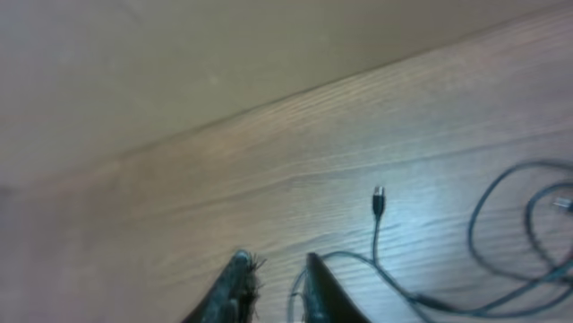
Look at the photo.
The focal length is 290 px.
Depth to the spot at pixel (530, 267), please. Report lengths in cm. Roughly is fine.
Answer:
33 cm.
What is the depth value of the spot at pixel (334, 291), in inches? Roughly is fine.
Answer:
3 in.
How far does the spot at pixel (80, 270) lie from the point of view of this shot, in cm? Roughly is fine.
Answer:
66 cm.
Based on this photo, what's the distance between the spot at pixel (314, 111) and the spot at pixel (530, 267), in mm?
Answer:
361 mm.
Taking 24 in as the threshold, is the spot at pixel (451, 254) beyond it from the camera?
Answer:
No.
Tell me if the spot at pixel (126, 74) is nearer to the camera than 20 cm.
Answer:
No.
